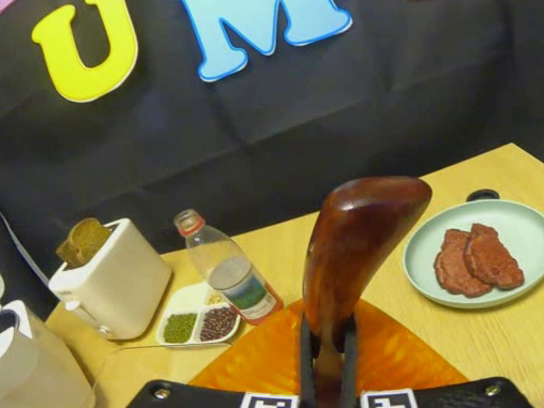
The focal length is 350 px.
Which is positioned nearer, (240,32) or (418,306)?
(418,306)

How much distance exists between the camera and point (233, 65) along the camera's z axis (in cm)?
70.7

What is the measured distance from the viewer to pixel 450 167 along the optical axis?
602mm

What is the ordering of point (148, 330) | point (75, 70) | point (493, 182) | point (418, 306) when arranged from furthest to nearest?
point (75, 70) > point (148, 330) > point (493, 182) > point (418, 306)

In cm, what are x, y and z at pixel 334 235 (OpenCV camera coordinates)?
(1.5, 0.9, 8.4)

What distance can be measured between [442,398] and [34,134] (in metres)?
1.099

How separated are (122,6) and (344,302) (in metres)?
0.887

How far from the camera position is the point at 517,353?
24.9 cm

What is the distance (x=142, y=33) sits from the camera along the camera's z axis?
0.691 metres

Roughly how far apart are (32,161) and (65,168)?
0.143 metres

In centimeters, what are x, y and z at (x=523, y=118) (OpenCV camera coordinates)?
(56.9, -20.5, 61.0)

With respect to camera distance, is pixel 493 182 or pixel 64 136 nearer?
pixel 493 182

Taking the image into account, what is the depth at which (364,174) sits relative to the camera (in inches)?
30.36

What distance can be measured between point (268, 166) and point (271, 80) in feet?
0.735

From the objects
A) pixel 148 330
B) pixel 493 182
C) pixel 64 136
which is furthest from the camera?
pixel 64 136

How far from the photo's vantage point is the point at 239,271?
1.307 feet

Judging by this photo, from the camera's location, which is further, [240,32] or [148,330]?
[240,32]

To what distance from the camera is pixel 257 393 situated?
78 mm

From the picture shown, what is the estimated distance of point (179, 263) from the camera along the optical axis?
73.5cm

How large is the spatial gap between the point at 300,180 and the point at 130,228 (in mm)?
404

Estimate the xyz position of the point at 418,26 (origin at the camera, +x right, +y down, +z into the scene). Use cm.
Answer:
(30.3, -42.5, 59.2)

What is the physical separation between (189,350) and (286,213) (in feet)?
1.550

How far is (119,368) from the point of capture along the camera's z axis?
0.483 m
